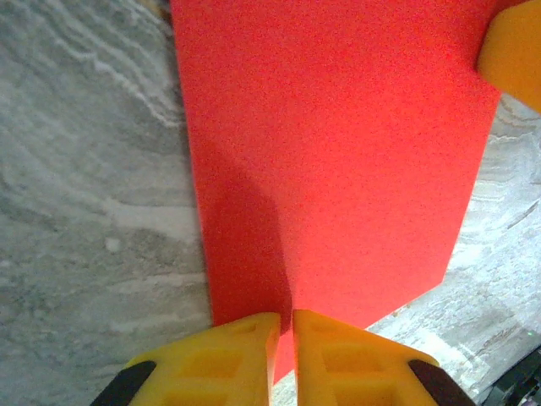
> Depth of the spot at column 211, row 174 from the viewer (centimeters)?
6.1 cm
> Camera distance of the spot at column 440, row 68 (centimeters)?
8.1 cm
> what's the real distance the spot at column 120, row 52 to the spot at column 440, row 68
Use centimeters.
7.3 cm
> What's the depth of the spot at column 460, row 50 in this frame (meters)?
0.082 m
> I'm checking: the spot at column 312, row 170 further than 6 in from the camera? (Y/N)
N
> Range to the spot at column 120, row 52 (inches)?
1.8 in
